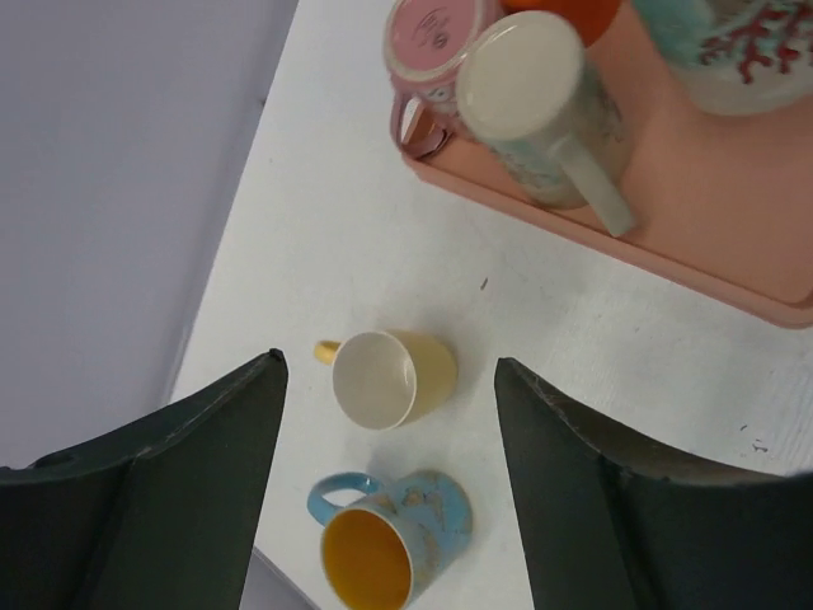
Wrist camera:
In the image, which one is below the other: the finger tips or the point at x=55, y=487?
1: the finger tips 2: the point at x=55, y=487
2
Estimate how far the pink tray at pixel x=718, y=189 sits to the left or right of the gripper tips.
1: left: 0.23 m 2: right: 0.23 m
2
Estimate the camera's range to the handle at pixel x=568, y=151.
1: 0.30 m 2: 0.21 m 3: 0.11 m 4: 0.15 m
1
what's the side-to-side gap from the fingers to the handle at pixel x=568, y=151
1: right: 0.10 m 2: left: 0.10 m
1
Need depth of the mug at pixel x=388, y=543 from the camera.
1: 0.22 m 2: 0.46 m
2
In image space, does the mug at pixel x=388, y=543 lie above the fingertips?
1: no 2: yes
1
